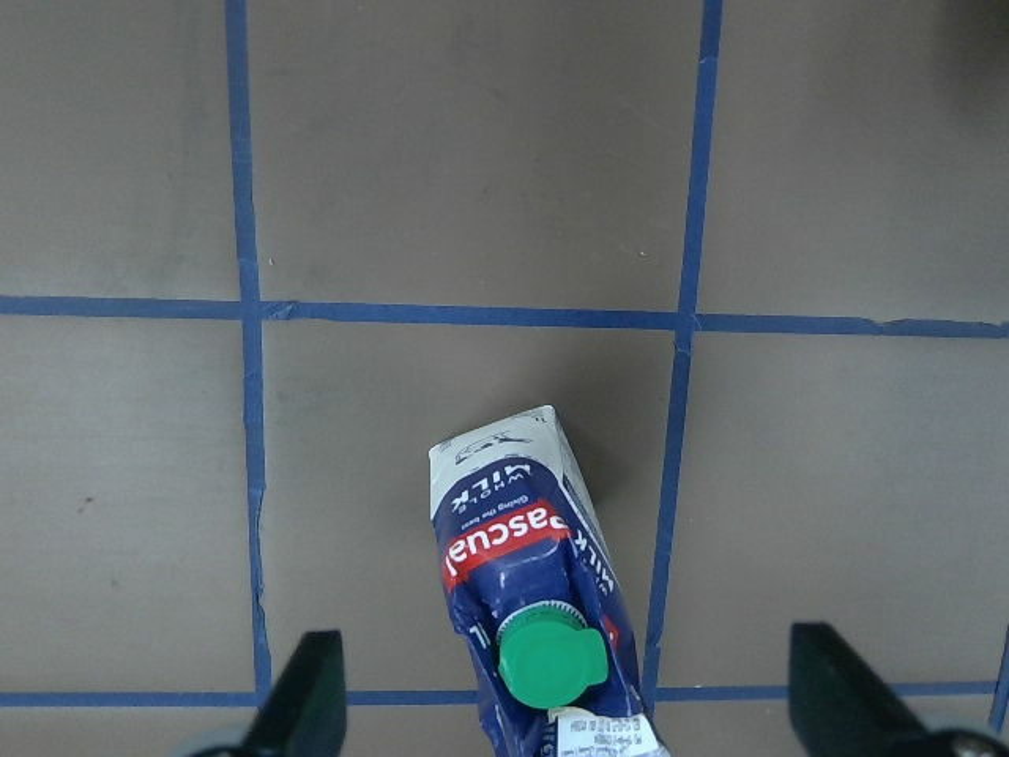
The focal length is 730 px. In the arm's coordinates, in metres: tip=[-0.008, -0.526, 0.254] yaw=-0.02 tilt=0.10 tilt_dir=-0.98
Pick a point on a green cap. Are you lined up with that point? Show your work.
Green cap: at (552, 655)
Going straight down, the gripper lands at: (522, 479)
Gap right in the image: about 0.006 m
Gap up in the image: about -0.044 m
Image right, in the arm's axes = (cos(yaw), sin(yaw)) = (cos(-0.02), sin(-0.02)) = (1.000, -0.020)
Image up, in the arm's axes = (-sin(yaw), cos(yaw)) = (0.020, 1.000)
Move = gap right * image right + gap up * image up = 0.006 * (1.000, -0.020) + (-0.044) * (0.020, 1.000) = (0.005, -0.044) m
Goal = tip + move = (-0.008, -0.526) + (0.005, -0.044) = (-0.003, -0.570) m
Distance to move = sqrt(0.005^2 + (-0.044)^2) = 0.044 m
Lined up (within 0.02 m)? 0.044 >= 0.02, so no
